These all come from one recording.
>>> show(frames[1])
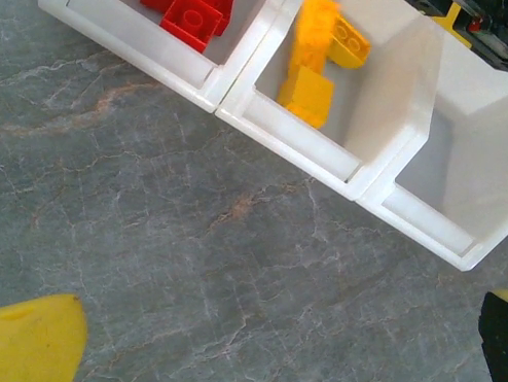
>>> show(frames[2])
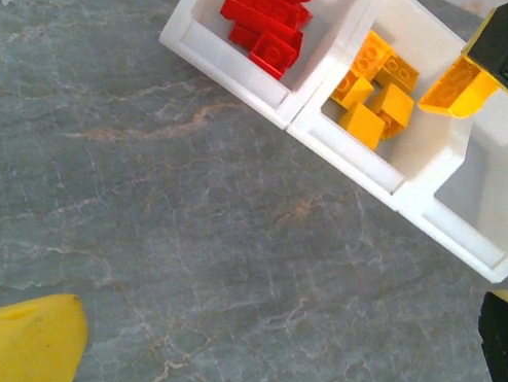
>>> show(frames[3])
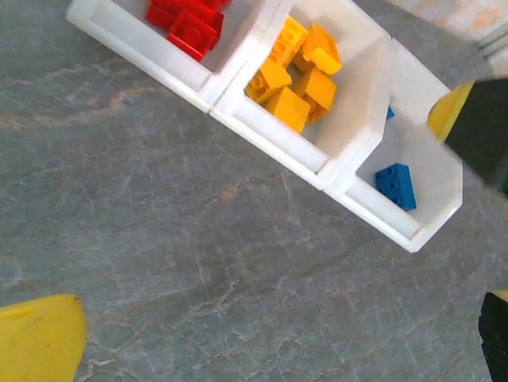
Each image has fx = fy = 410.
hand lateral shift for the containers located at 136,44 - 4 inches left
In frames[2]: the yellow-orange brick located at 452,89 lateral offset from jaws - 4 inches right
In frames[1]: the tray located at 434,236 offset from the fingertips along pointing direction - 8 inches
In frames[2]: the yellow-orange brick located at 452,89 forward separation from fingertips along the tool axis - 7 inches
